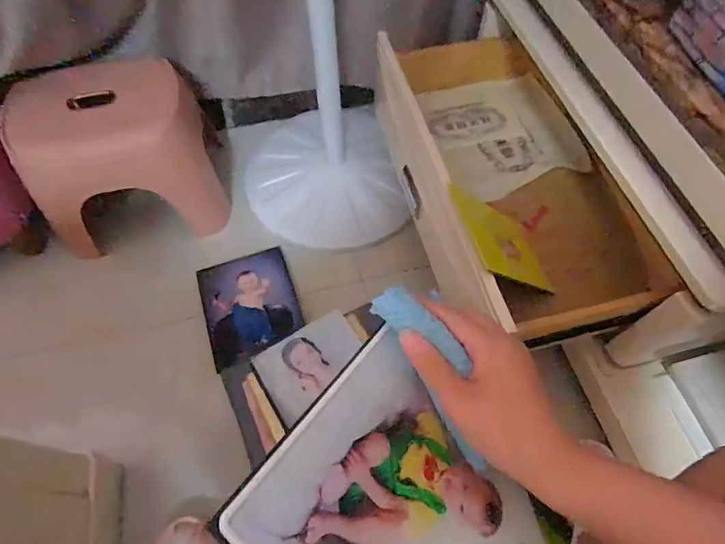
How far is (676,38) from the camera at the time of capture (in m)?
0.455

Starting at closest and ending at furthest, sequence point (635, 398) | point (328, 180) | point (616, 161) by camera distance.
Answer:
1. point (616, 161)
2. point (635, 398)
3. point (328, 180)

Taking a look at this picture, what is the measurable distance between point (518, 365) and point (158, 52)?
79.4cm

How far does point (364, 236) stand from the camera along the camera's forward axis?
33.29 inches

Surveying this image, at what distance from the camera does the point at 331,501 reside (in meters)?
0.245

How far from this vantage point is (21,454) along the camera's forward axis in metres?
0.464

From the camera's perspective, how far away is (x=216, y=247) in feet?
2.963

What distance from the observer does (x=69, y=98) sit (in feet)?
2.290

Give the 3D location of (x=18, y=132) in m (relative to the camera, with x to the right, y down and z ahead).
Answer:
(-0.523, -0.212, 0.678)

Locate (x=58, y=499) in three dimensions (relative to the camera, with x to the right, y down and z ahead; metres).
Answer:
(-0.341, 0.255, 0.500)

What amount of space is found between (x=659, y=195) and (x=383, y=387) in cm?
40.3

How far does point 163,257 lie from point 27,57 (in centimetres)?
37.4

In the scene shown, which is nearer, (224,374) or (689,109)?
(689,109)

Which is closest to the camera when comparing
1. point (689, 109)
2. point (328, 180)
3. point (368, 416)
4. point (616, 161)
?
point (368, 416)

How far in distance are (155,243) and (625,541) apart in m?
0.847

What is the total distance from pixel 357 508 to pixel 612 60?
1.767ft

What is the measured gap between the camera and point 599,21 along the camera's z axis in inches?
20.52

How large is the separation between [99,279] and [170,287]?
12.4 centimetres

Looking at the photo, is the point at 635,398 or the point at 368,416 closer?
the point at 368,416

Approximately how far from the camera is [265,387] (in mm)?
562

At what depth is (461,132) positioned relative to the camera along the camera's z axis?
0.757m

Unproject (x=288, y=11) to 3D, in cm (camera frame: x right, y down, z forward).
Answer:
(-14.0, -49.2, 84.4)

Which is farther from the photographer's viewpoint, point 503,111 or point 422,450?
point 503,111
